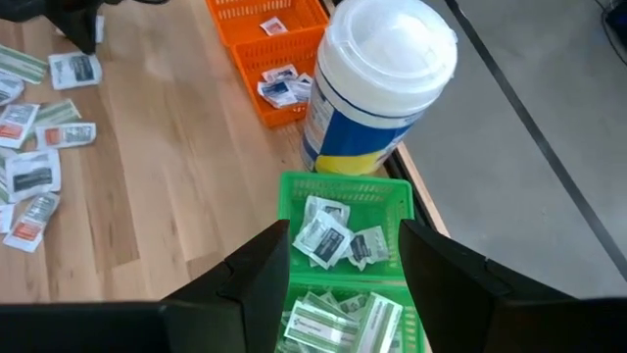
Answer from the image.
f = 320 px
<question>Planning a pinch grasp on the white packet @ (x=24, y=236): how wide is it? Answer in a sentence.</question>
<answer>It measures about 2.9 centimeters.</answer>
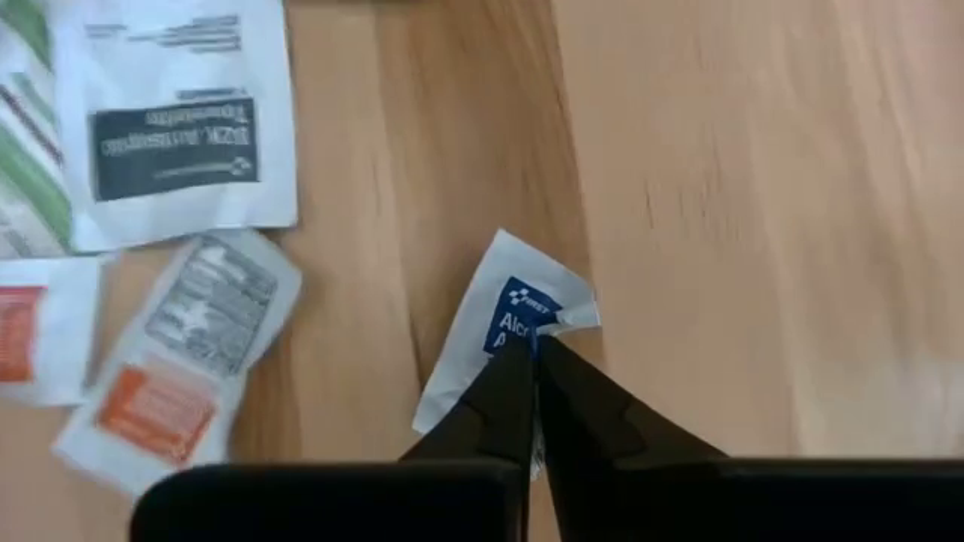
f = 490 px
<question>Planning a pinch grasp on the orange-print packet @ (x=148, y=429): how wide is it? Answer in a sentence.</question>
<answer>It measures about 2.9 centimeters.</answer>
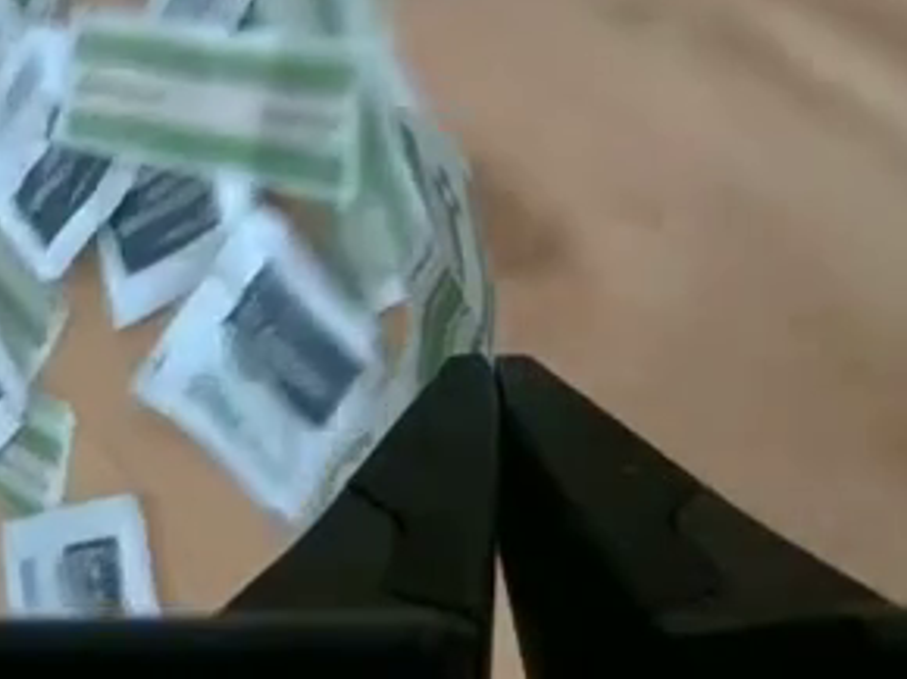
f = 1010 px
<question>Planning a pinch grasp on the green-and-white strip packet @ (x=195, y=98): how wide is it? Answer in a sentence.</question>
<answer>It measures about 3.2 centimeters.</answer>
